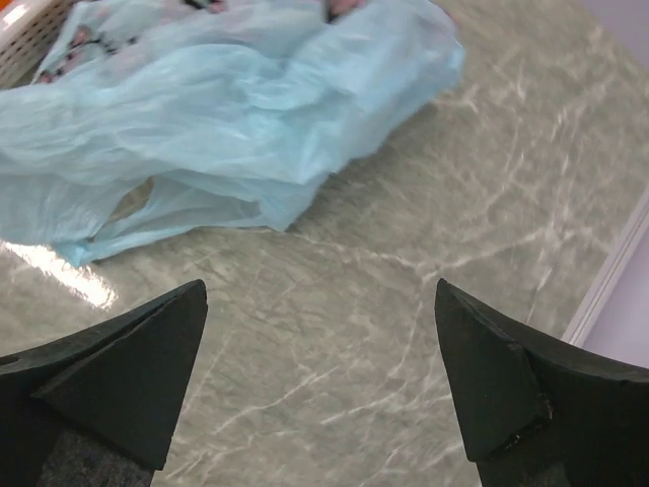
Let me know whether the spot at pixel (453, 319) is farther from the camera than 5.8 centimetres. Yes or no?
Yes

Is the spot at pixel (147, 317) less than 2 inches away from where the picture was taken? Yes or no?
No

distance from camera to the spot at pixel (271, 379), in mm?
The camera sees the spot at pixel (271, 379) at a depth of 385 millimetres.

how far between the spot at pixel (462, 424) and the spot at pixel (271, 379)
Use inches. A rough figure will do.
The distance separating the spot at pixel (462, 424) and the spot at pixel (271, 379) is roughly 12 inches.

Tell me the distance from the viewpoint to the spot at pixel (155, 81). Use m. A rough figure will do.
Looking through the camera, the spot at pixel (155, 81) is about 0.24 metres away.

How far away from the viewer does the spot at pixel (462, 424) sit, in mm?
From the lens, the spot at pixel (462, 424) is about 118 millimetres away.

